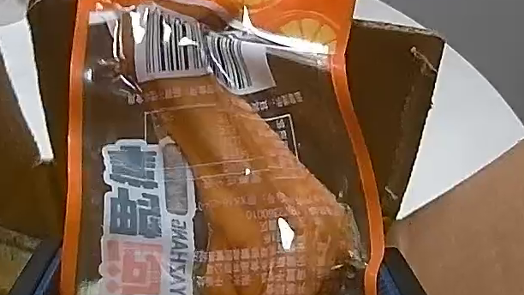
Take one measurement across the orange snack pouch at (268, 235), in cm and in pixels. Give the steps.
Real span ≈ 6.9 cm
Endpoints: (65, 225), (382, 241)
Span in pixels = √((382 - 65)² + (241 - 225)²) = 317 px
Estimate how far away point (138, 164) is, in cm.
11.7
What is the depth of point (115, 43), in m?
0.131
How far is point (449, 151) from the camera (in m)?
0.411
